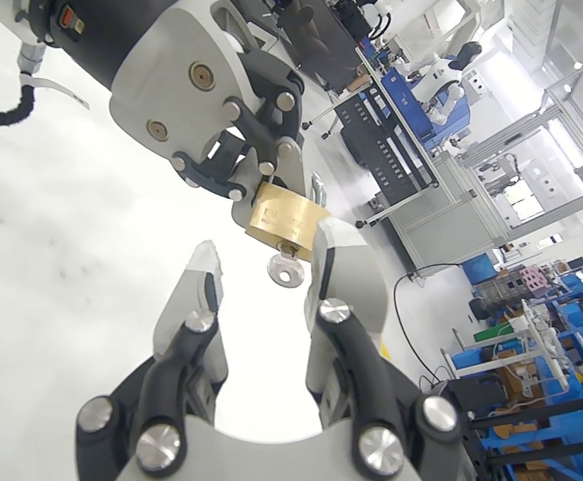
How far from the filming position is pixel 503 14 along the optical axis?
5.863 metres

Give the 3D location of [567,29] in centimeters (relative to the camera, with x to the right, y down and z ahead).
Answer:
(483.5, -367.5, 527.5)

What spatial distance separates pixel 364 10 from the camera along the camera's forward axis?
416.4 centimetres

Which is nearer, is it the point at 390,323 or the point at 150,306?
the point at 150,306

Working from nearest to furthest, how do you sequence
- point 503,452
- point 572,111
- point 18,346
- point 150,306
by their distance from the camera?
point 18,346 < point 150,306 < point 503,452 < point 572,111

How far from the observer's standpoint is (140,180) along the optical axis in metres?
0.319

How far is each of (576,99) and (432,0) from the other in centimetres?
424.5

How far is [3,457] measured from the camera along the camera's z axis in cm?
15.0

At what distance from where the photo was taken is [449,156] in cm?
299.1

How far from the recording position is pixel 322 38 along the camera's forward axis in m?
4.035

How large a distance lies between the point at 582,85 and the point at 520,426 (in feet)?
9.501

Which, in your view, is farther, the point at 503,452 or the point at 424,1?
the point at 424,1

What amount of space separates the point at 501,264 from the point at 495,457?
4.695 meters

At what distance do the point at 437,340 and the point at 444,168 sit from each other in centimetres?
161.4

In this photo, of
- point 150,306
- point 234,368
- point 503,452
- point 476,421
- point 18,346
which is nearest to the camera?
point 18,346

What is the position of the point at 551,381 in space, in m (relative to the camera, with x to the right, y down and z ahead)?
(1.961, 1.056, 2.324)

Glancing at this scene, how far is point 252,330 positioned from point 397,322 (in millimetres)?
2298

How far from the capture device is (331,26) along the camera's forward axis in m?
3.964

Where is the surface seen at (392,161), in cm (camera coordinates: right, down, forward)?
(90.7, -70.7, 282.4)

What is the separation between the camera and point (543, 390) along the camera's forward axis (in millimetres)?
2315

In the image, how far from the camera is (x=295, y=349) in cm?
38.3

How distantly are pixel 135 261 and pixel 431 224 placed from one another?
10.547 ft

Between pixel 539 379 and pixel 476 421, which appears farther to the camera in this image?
pixel 539 379
